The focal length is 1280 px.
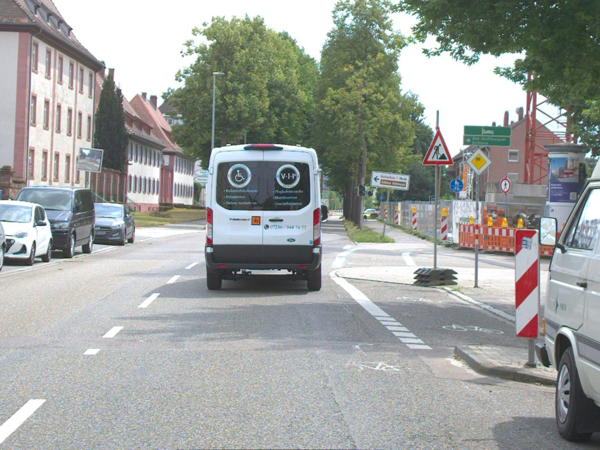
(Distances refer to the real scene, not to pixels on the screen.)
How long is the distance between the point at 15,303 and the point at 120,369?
7665 mm

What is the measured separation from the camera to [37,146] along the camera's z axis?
257ft

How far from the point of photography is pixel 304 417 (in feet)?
30.3

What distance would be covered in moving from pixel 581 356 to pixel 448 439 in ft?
3.43

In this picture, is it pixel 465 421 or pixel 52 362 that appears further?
pixel 52 362

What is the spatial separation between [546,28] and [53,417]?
467 inches

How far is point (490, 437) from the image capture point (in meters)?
8.76

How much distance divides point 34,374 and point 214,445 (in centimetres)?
364

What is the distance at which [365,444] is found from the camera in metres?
8.29

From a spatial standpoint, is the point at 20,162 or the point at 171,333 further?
the point at 20,162

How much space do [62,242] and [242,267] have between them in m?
12.9

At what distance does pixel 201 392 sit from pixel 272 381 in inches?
34.5

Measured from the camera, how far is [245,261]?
21042 millimetres

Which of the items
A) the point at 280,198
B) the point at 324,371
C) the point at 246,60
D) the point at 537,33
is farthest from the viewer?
the point at 246,60

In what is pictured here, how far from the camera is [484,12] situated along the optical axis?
19136 mm

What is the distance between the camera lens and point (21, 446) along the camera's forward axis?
26.3ft

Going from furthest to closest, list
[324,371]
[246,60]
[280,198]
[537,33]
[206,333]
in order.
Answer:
[246,60] > [280,198] > [537,33] > [206,333] > [324,371]

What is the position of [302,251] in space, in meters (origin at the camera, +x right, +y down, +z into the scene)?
(0.03, 0.43, 20.97)

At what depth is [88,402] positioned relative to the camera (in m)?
9.91

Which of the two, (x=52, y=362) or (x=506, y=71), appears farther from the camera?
(x=506, y=71)

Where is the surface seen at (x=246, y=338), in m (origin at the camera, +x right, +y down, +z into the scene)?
(-0.60, 1.27, 14.51)

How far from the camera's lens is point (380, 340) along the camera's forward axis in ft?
47.9

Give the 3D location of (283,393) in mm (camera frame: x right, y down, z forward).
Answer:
(-134, 1354, 10416)
